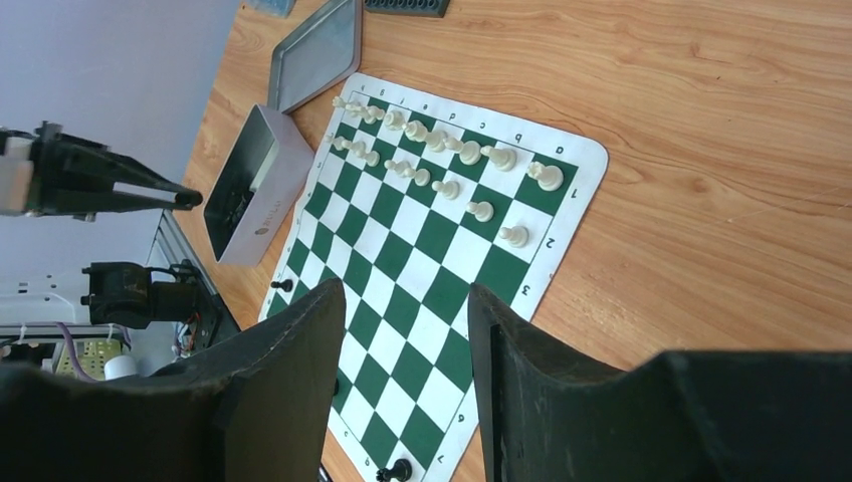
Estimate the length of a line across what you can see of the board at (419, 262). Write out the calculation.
Actual span ≈ 33.7 cm
Edge pixels: (342, 447), (483, 109)
Span in pixels = √((483 - 342)² + (447 - 109)²) = 366 px
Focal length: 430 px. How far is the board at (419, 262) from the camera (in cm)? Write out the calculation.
Depth = focal length × actual span / span in pixels = 430 × 33.7 / 366 = 39.6 cm
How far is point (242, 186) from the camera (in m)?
0.620
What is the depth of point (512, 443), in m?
0.074
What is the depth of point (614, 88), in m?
0.284
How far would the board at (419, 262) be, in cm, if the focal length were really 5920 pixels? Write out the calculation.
Depth = focal length × actual span / span in pixels = 5920 × 33.7 / 366 = 545.1 cm
